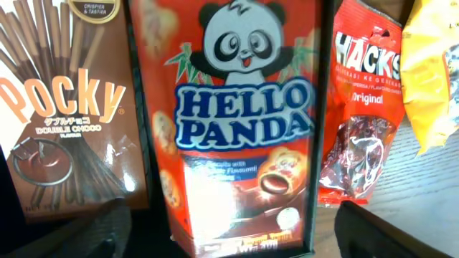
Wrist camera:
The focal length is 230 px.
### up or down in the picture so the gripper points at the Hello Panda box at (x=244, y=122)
up

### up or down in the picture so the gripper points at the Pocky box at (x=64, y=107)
up

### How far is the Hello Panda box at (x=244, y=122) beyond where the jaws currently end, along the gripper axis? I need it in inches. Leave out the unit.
0.6

